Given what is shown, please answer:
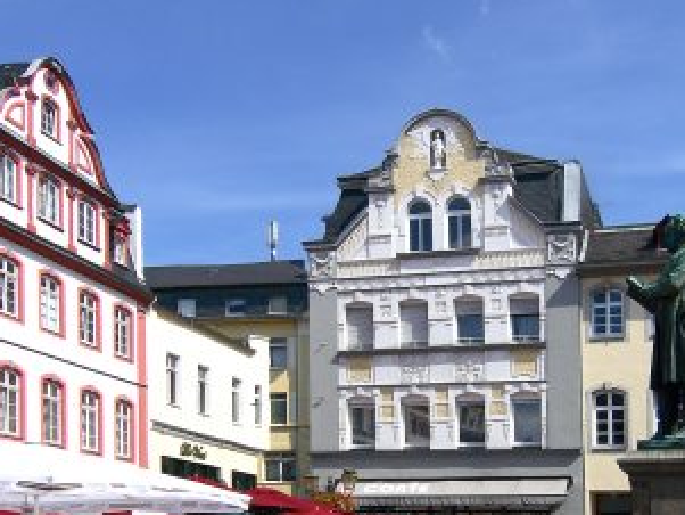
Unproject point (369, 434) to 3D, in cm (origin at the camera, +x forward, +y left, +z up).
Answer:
(4983, -85, -544)

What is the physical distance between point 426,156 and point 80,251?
11.5m

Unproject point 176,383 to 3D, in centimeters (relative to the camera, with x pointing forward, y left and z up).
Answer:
(5096, 518, -396)

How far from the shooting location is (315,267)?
5104cm

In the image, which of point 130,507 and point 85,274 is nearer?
point 130,507

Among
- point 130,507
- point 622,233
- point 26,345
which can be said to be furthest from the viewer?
point 622,233

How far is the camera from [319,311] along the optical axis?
50788mm

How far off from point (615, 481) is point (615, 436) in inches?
56.9

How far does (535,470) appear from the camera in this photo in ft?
156

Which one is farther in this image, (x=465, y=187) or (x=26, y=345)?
(x=465, y=187)

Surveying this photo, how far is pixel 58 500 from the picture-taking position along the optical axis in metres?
22.5

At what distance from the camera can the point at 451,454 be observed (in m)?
48.5

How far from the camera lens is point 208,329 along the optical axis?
177 feet

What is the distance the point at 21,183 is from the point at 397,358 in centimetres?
1351

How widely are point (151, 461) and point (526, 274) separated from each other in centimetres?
1248

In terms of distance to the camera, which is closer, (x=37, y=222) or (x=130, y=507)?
(x=130, y=507)

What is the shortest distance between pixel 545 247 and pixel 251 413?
44.0ft

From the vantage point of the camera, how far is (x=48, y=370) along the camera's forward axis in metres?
42.5

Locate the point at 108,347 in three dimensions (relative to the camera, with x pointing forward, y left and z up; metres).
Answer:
(46.59, 6.66, -2.57)

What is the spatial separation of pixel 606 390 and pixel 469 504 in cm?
531

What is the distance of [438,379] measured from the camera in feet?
161

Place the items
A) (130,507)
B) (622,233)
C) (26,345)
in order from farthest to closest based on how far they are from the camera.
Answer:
(622,233) > (26,345) > (130,507)

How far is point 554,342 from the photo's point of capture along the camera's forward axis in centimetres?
4793
